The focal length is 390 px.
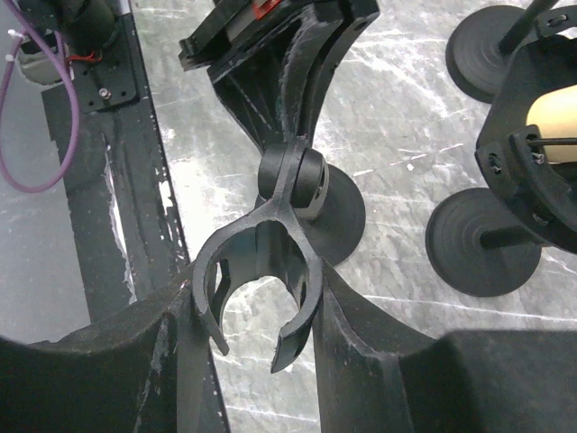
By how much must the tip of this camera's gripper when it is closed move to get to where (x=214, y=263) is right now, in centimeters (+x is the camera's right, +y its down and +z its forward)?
(-1.3, -0.4, -3.0)

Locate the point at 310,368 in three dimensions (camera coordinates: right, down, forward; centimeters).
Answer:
(2.2, 15.4, 39.6)

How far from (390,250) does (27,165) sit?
423 mm

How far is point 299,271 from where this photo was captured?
0.401 ft

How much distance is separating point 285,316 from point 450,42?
0.347 metres

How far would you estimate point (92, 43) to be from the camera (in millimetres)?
433

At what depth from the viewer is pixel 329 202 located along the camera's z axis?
1.339 ft

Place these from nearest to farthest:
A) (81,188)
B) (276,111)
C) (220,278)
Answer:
(220,278), (276,111), (81,188)

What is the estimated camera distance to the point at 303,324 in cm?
11.2

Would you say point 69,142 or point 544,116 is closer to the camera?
point 544,116

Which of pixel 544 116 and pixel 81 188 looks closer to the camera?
pixel 544 116

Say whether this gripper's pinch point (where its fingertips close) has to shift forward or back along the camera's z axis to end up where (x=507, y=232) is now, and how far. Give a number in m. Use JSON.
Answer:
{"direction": "forward", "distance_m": 0.192}

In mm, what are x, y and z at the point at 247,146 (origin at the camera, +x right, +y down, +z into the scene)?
(-46, -78, 434)

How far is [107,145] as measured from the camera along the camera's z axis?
1.453ft

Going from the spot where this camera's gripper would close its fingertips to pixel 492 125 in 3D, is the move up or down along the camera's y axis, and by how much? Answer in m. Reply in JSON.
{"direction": "up", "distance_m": 0.057}

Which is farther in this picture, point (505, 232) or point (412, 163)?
point (412, 163)

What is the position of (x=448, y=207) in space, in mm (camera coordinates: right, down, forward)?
(163, -10, 402)

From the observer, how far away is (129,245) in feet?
1.389

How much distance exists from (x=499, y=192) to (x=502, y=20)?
36.5 cm

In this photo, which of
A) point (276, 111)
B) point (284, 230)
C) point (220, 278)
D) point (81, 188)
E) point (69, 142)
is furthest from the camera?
point (81, 188)

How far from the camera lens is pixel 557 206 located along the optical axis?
0.135 m

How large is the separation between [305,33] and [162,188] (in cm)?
30.1

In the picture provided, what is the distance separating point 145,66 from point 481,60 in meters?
0.379

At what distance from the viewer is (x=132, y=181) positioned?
0.436m

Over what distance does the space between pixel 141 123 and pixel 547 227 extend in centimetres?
41.4

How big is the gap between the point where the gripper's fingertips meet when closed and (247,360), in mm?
286

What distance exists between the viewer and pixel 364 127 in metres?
0.431
